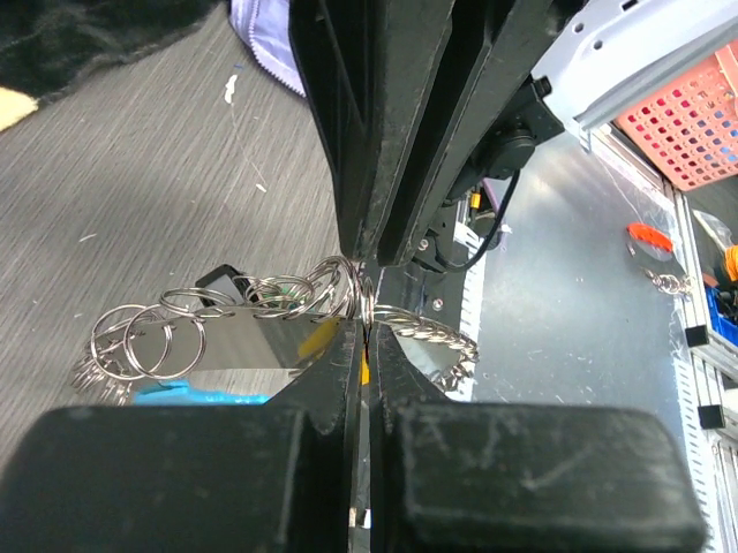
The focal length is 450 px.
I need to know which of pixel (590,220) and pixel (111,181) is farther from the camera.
Pixel (590,220)
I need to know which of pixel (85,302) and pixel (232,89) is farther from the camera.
Pixel (232,89)
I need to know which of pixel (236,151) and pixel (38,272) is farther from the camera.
Pixel (236,151)
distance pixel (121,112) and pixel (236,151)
81mm
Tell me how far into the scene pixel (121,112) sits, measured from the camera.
309mm
